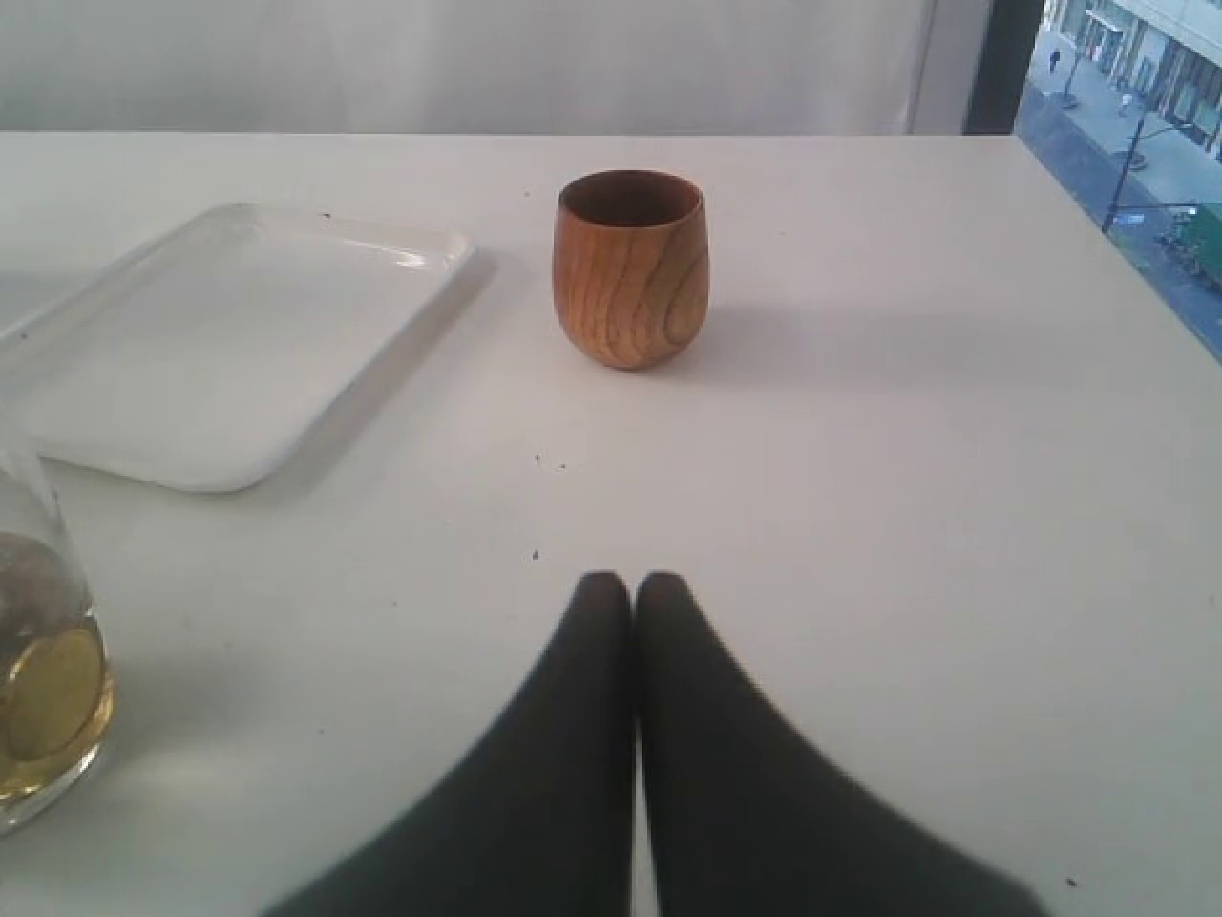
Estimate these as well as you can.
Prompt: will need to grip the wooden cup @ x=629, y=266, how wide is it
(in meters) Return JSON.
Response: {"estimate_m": 0.072}

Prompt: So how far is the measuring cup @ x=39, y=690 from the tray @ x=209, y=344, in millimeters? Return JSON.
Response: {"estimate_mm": 248}

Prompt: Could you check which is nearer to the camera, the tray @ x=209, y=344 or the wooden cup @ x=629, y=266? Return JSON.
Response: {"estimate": "wooden cup"}

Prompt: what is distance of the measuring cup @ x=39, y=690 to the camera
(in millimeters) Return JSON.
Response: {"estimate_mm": 254}

